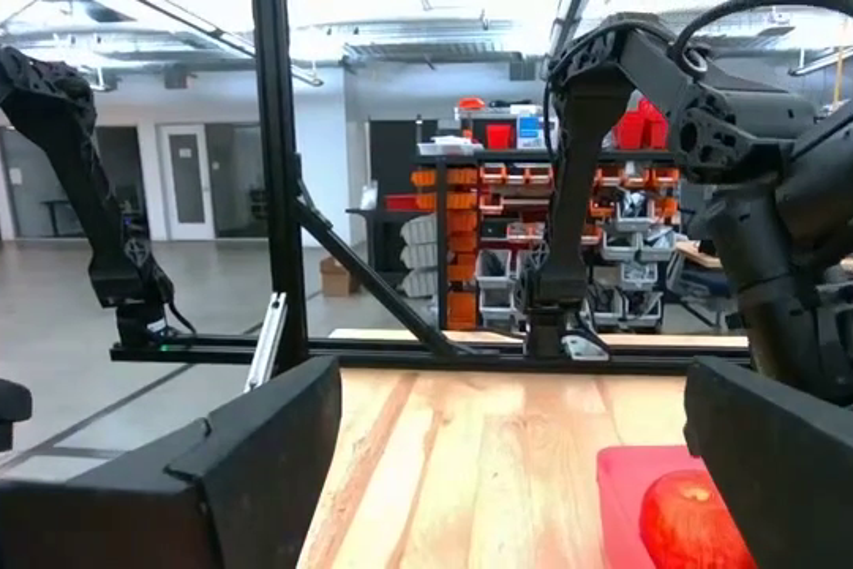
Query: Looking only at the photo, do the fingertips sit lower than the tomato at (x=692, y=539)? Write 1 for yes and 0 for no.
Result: 0
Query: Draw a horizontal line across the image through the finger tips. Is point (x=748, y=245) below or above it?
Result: above
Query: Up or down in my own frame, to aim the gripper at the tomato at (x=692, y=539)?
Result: down
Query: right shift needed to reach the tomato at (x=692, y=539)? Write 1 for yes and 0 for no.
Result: 1
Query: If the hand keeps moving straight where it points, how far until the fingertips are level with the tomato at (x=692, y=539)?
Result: 127 mm
